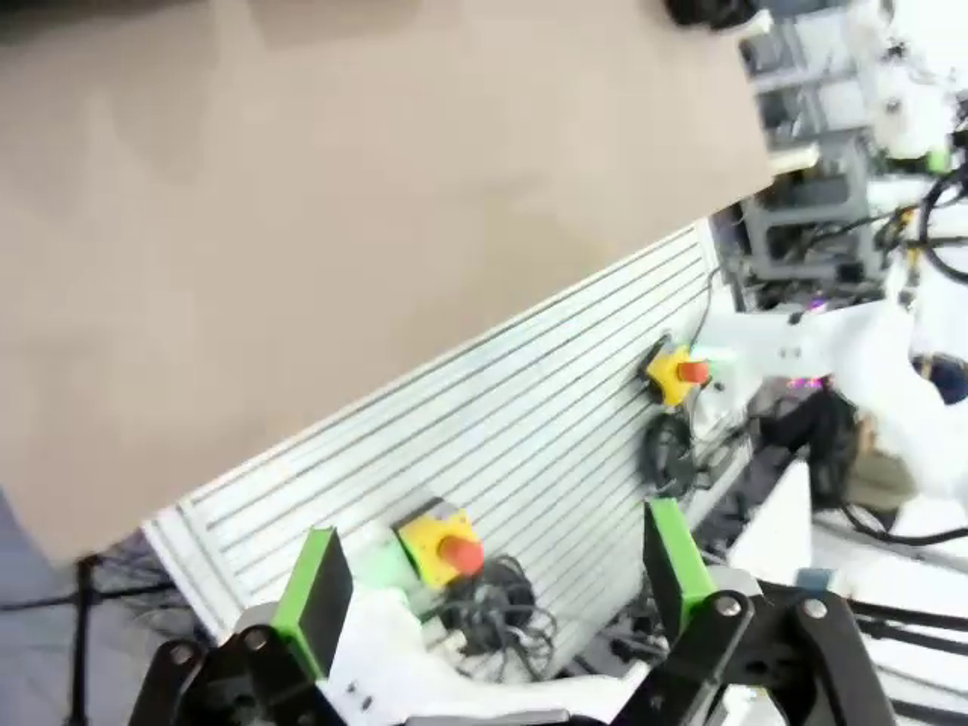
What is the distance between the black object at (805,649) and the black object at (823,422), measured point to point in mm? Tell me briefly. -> Somewhere around 2875 mm.
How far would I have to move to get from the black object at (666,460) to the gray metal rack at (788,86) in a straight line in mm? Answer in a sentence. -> That's roughly 2313 mm.
